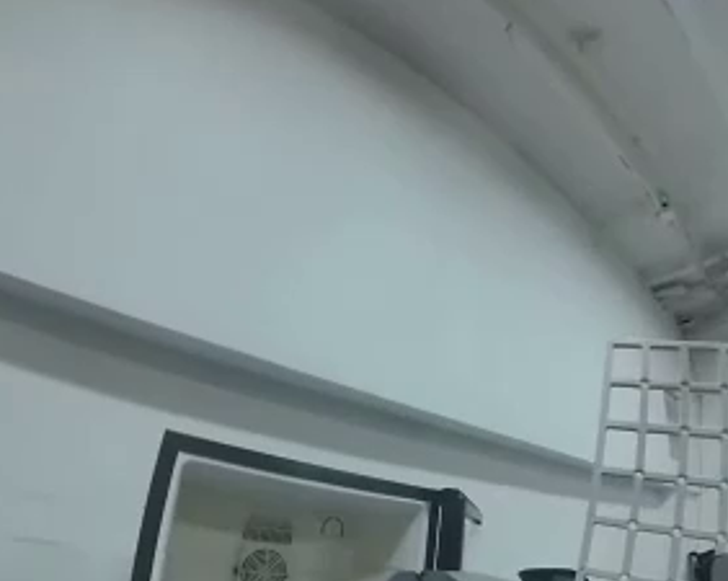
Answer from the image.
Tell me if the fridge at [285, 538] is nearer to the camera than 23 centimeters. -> no
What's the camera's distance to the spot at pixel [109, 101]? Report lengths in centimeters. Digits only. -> 95.8
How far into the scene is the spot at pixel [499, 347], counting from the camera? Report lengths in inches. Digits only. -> 52.0
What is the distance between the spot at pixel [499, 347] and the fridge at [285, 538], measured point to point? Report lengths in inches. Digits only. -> 39.5
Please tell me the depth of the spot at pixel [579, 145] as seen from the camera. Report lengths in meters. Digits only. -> 1.897
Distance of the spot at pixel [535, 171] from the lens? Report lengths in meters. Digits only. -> 2.061
